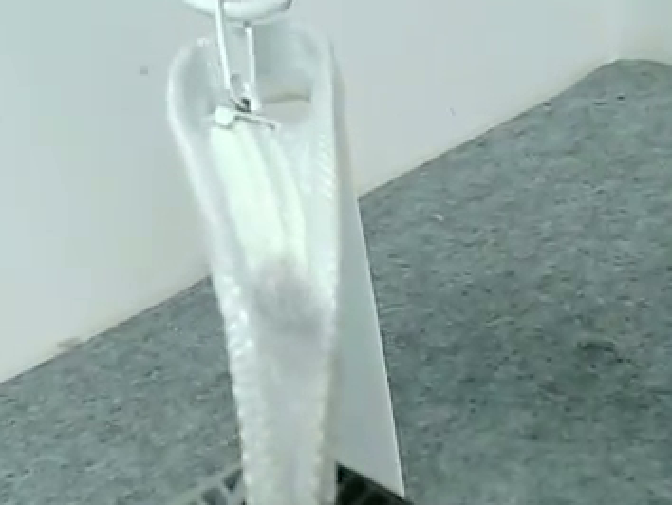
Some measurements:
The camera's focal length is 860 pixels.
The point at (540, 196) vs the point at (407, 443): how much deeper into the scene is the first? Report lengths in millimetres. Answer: Relative to the camera, the point at (540, 196) is deeper than the point at (407, 443) by 127 mm.
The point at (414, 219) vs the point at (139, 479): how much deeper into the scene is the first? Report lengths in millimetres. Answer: Relative to the camera, the point at (414, 219) is deeper than the point at (139, 479) by 118 mm.
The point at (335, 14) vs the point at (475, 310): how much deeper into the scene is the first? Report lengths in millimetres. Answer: Relative to the camera, the point at (335, 14) is deeper than the point at (475, 310) by 140 mm.
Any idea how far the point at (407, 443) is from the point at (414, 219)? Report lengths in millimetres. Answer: As the crow flies, the point at (407, 443) to the point at (414, 219) is 161 mm.
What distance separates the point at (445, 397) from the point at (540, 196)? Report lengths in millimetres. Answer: The real-world distance between the point at (445, 397) and the point at (540, 196) is approximately 152 mm.
